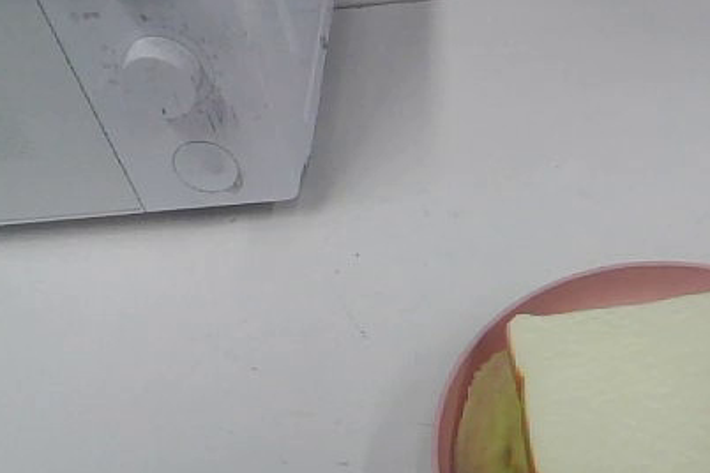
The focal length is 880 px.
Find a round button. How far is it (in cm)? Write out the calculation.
Location: (207, 165)
Opposite edges: (173, 166), (237, 166)
Span in pixels = 237 − 173 = 64 px
Actual span ≈ 3.5 cm
Depth = focal length × actual span ÷ span in pixels = 880 × 3.5 ÷ 64 = 48.1 cm
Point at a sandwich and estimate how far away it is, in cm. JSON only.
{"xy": [626, 442], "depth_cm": 35.7}
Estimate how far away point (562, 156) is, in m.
0.559
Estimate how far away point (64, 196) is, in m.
0.517
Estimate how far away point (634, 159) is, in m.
0.551
